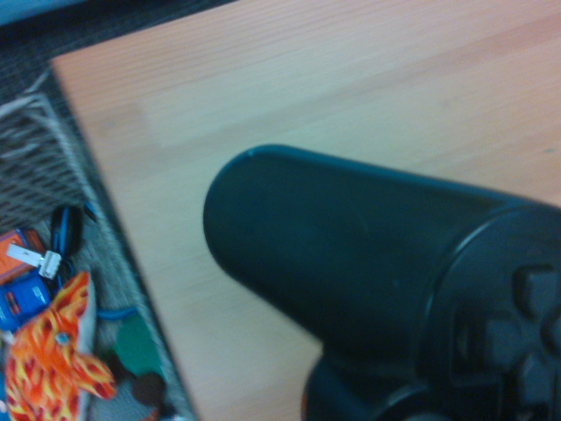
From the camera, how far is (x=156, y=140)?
0.213 meters

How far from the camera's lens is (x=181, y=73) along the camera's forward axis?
0.214 m

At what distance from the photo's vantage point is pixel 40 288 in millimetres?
489

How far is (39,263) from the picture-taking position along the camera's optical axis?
0.484 meters

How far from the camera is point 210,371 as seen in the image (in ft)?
0.726

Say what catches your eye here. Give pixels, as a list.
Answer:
- gamepad (351,254)

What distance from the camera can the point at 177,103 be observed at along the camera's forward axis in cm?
21.4

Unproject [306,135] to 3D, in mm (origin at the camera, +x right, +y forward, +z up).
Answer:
(10, 219, 29)

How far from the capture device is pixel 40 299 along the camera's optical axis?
1.607ft

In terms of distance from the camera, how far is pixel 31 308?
0.489 m

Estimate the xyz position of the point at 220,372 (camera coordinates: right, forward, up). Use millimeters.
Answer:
(-25, 222, -69)
